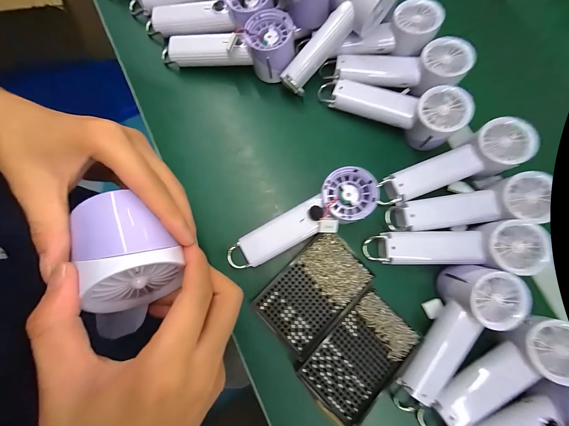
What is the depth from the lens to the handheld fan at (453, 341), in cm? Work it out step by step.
Opposite edges: (398, 381), (515, 275)
Real size across the view: about 18.0 cm
Size in pixels = sqrt((515 - 398)^2 + (381 - 275)^2) = 158 px
Focal length: about 240 px
Distance from the camera = focal length * real size / size in pixels = 240 * 18.0 / 158 = 27.3 cm
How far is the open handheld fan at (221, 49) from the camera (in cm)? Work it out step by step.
Opposite edges: (170, 37), (292, 59)
Real size across the view: about 17.6 cm
Size in pixels = sqrt((292 - 170)^2 + (59 - 37)^2) = 124 px
Distance from the camera = focal length * real size / size in pixels = 240 * 17.6 / 124 = 34.1 cm
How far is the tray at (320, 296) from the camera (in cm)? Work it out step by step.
Opposite edges: (352, 252), (273, 331)
Real size across the view: about 14.0 cm
Size in pixels = sqrt((352 - 273)^2 + (331 - 252)^2) = 112 px
Distance from the camera = focal length * real size / size in pixels = 240 * 14.0 / 112 = 30.0 cm
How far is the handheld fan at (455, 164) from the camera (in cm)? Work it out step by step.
Opposite edges: (390, 199), (534, 127)
Real size across the view: about 22.0 cm
Size in pixels = sqrt((534 - 390)^2 + (199 - 127)^2) = 161 px
Distance from the camera = focal length * real size / size in pixels = 240 * 22.0 / 161 = 32.8 cm
